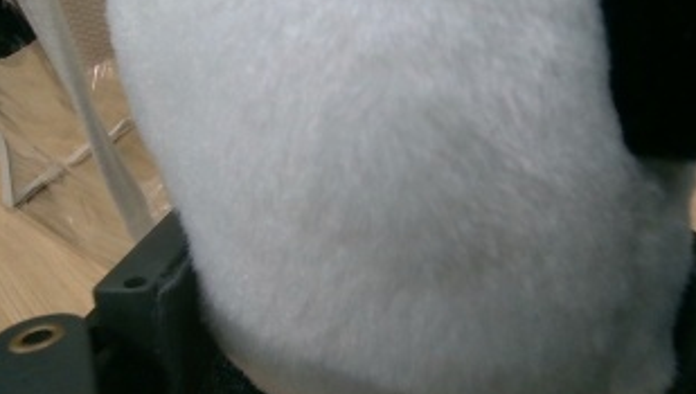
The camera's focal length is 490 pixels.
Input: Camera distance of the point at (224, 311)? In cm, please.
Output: I'd estimate 7.3 cm.
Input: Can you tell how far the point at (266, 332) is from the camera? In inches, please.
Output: Approximately 2.7 in.
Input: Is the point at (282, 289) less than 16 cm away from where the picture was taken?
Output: yep
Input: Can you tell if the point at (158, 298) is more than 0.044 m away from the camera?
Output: yep
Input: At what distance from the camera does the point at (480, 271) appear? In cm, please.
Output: About 6.0 cm.
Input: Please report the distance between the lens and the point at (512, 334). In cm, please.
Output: The depth is 6.2 cm.
